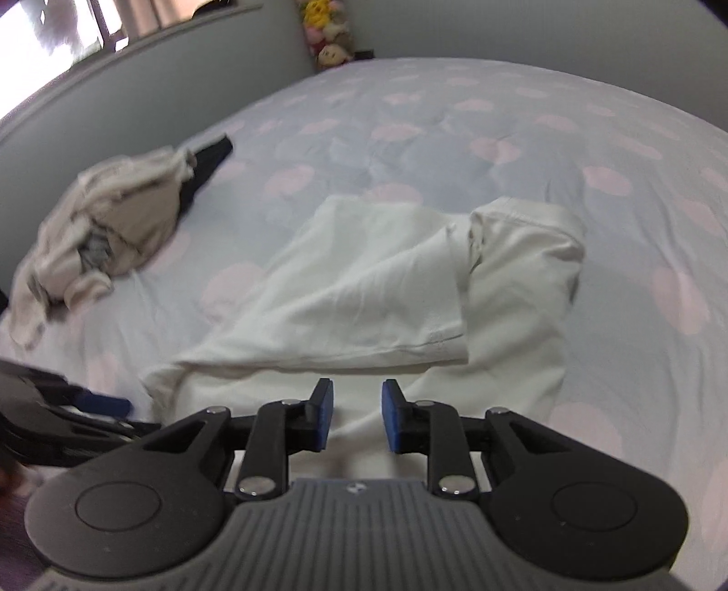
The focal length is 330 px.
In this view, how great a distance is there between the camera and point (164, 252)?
37.5 centimetres

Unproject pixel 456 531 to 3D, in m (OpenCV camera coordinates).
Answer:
(0.016, 0.037, 0.044)

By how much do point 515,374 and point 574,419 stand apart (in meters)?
0.048

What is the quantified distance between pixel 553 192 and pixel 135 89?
1.516 metres

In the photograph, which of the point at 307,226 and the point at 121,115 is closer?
the point at 307,226

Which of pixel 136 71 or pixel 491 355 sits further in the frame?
pixel 136 71

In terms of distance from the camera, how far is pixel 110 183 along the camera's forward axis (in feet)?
1.244

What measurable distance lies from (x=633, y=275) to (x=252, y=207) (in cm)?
41.1

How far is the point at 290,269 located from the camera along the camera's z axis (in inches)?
11.08

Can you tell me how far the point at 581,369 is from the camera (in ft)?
0.579

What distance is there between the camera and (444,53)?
128.6 centimetres

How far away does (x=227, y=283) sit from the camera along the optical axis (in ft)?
0.985

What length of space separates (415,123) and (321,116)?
20.4cm

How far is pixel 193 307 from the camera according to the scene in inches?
11.45

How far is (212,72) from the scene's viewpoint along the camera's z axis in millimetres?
1183

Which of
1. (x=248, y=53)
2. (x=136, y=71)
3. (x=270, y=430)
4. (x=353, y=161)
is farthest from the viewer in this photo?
(x=248, y=53)

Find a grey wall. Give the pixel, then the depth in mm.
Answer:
[182,82], 1095 mm

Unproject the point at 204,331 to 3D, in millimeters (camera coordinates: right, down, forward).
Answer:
(-129, 21, 263)
